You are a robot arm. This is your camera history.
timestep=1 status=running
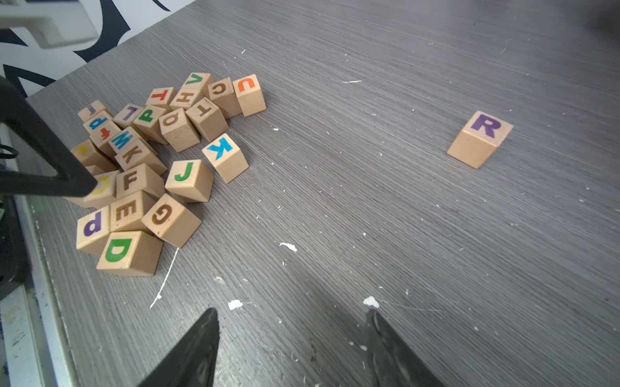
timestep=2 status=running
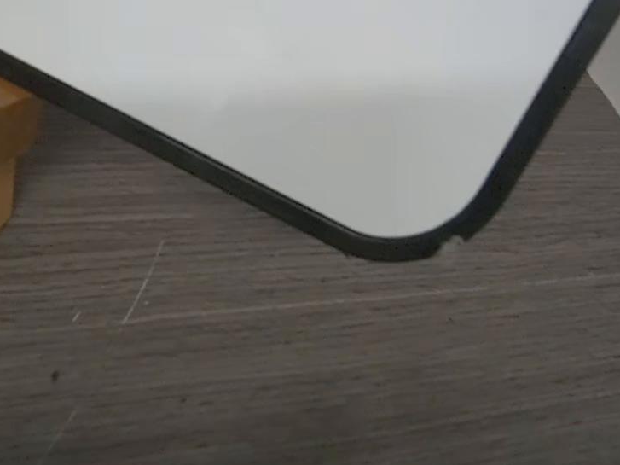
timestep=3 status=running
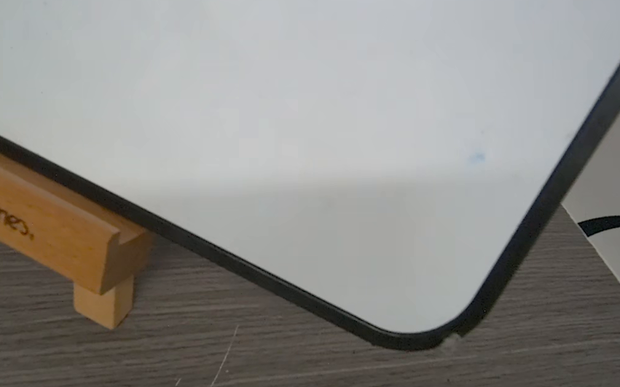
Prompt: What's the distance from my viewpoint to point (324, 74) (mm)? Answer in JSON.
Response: {"answer_mm": 118}

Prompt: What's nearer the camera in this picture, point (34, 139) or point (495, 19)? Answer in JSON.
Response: {"answer": "point (495, 19)"}

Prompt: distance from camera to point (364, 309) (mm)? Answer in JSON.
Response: {"answer_mm": 126}

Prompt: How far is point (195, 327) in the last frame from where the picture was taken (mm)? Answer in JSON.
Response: {"answer_mm": 165}

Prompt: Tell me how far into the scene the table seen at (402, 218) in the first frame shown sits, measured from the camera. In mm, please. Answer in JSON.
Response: {"answer_mm": 185}

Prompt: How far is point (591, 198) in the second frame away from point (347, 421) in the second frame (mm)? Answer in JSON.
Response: {"answer_mm": 158}

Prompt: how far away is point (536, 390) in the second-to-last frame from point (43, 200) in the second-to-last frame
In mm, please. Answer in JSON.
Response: {"answer_mm": 162}

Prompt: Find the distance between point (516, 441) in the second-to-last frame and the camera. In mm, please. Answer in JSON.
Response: {"answer_mm": 177}

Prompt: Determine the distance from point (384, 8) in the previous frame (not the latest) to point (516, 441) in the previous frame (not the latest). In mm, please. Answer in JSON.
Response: {"answer_mm": 125}

